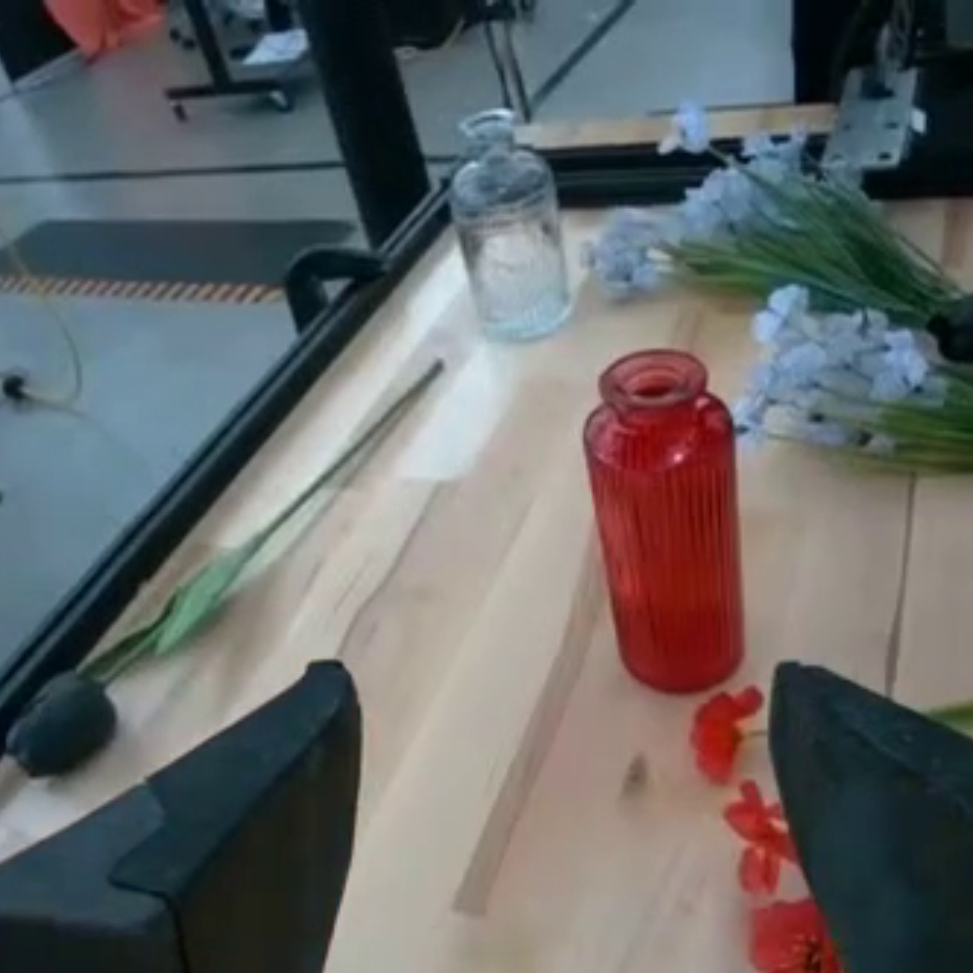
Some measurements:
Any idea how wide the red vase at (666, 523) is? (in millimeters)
Around 47 mm

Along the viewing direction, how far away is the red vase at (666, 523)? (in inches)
Around 12.4 in

